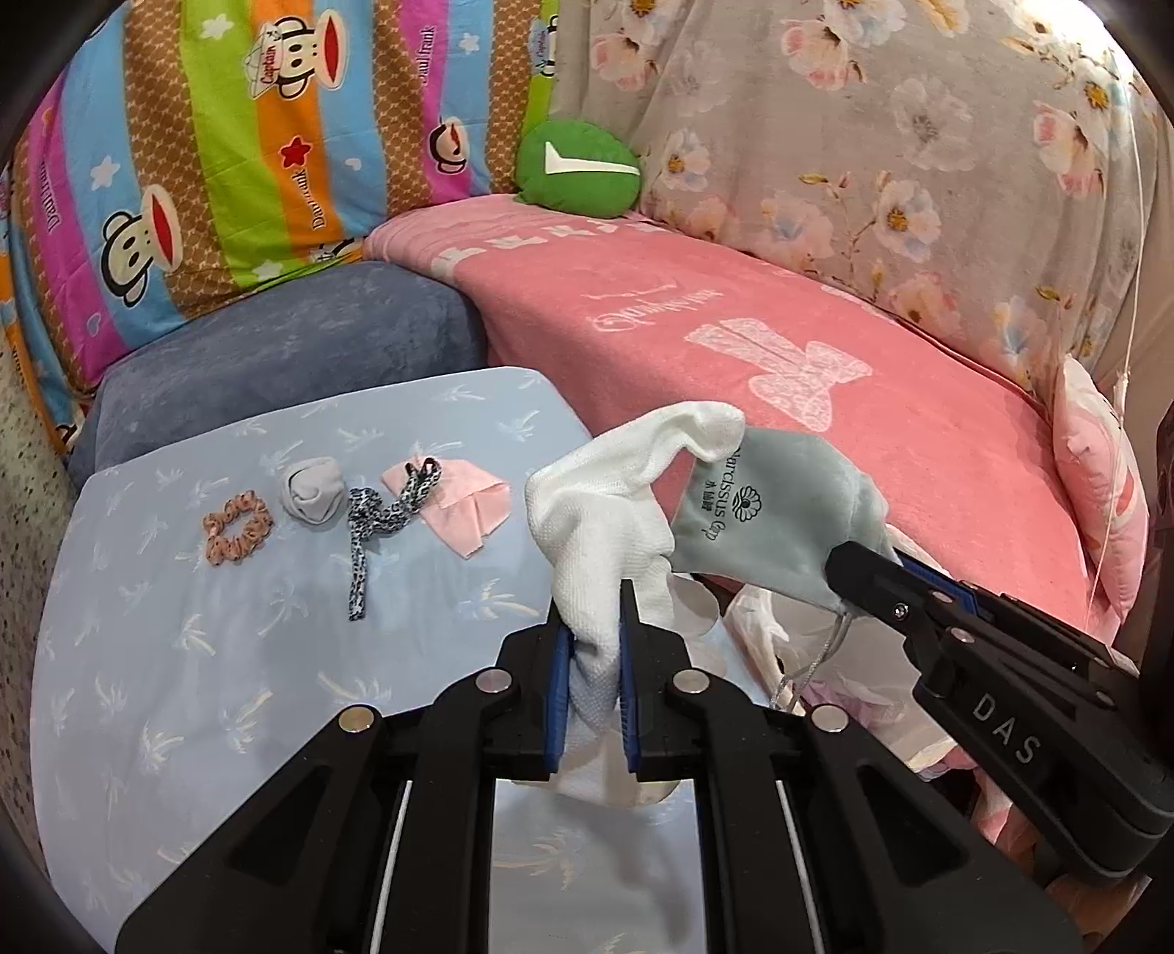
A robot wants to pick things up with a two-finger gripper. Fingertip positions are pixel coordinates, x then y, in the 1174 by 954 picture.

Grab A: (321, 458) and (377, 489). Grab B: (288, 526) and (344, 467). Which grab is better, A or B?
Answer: B

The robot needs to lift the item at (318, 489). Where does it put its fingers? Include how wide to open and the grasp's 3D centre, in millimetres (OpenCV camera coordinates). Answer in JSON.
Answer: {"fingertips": [[277, 517], [357, 478]], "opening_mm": 79, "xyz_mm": [-235, 15, 326]}

